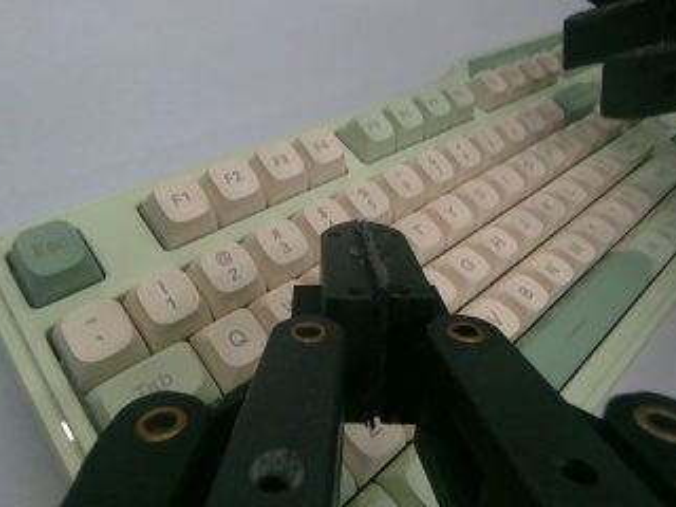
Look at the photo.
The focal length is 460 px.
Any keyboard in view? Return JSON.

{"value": true}

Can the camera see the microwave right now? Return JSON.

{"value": false}

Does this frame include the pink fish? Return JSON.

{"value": false}

